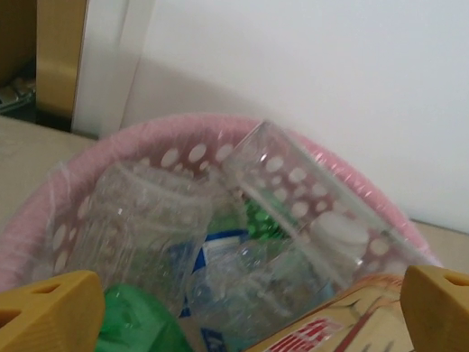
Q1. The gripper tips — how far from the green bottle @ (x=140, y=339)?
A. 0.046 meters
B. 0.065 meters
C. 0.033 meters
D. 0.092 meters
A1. A. 0.046 meters

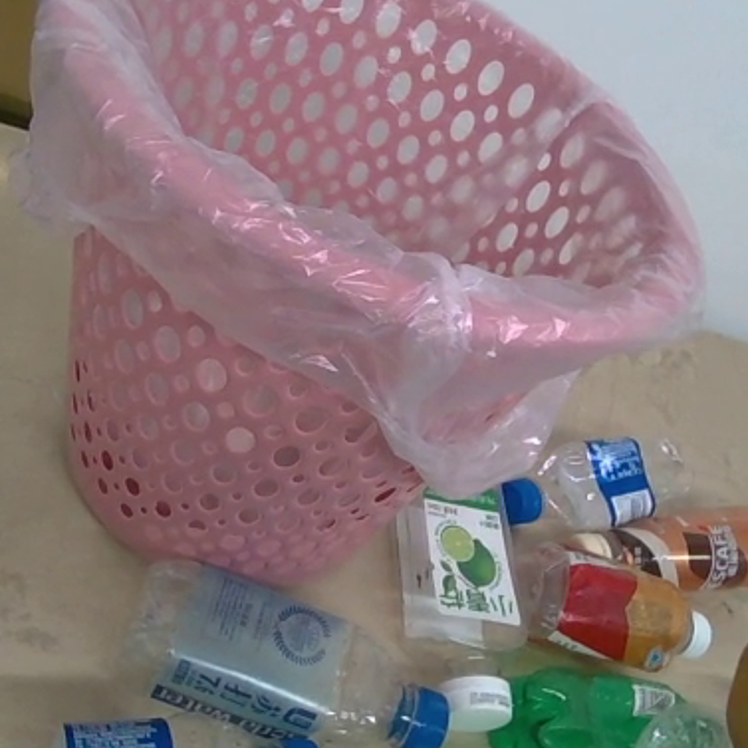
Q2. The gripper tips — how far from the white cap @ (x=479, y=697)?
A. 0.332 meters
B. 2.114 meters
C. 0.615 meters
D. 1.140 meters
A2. A. 0.332 meters

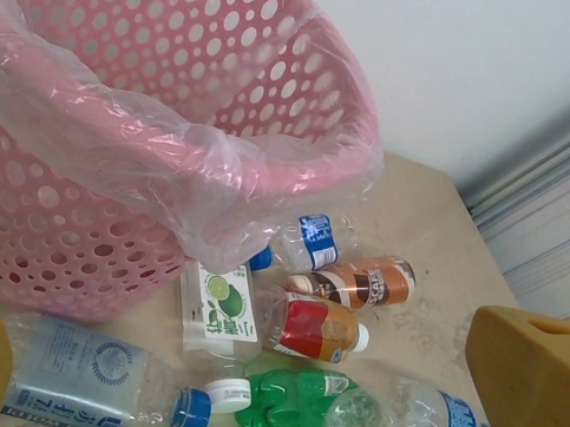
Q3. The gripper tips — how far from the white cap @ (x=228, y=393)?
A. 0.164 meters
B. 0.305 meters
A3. B. 0.305 meters

